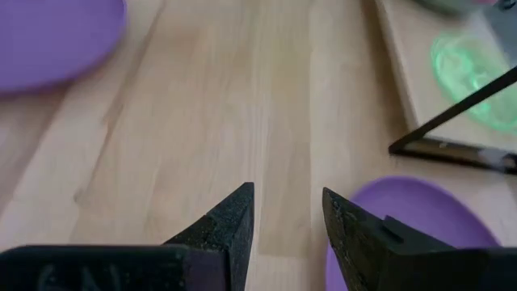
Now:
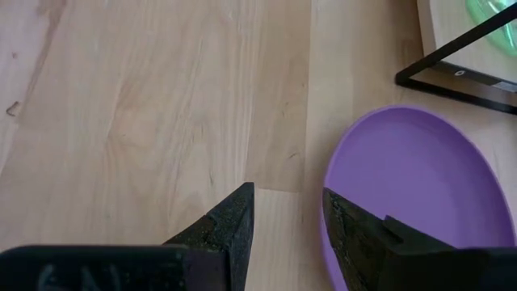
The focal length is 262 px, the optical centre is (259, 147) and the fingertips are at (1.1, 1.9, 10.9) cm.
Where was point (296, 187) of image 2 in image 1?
[304, 253]
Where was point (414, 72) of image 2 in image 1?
[404, 145]
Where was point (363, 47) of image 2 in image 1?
[356, 125]
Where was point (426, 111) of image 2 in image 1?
[419, 180]
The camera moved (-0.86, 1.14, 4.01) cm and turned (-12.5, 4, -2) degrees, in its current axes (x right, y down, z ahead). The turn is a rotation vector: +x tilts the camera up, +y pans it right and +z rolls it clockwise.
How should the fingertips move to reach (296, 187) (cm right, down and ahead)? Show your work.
In image 1: (304, 253)
Lens distortion: small
Corrected for the turn = (304, 253) rotated by (12.5, -4, 2) degrees = (281, 191)
Parallax in x = 281 - 296 = -15 px
Pixels from centre = 281 - 259 = 22 px
Depth = (focal length * move right - pixels from centre * move ahead) / parallax = (262 * (-0.86) - 22 * 4.01) / (-15) = (-225.32 - 88.22) / (-15) = -313.54 / (-15) = 20.9 cm
Right of the camera = (x - centre x) * depth / focal length = (296 - 259) * 20.9 / 262 = 3.0 cm
Down from the camera = (y - centre y) * depth / focal length = (187 - 147) * 20.9 / 262 = 3.2 cm
Offset = (right, down, depth) - fingertips = (3.0, 3.2, 20.9) - (1.1, 1.9, 10.9) = (1.9, 1.3, 10.0) cm
Is that point where the fingertips would close? no
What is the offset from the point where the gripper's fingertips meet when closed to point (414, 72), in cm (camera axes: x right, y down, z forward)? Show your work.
In image 1: (404, 145)
Lens distortion: small
Corrected for the turn = (404, 145) rotated by (12.5, -4, 2) degrees = (385, 93)
Parallax in x = 385 - 414 = -29 px
Pixels from centre = 385 - 259 = 126 px
Depth = (focal length * move right - pixels from centre * move ahead) / parallax = (262 * (-0.86) - 126 * 4.01) / (-29) = (-225.32 - 505.26) / (-29) = -730.58 / (-29) = 25.2 cm
Right of the camera: about 15.1 cm
Down from the camera: about -7.3 cm
Offset = (right, down, depth) - fingertips = (15.1, -7.3, 25.2) - (1.1, 1.9, 10.9) = (14.0, -9.2, 14.3) cm
Is that point where the fingertips would close? no
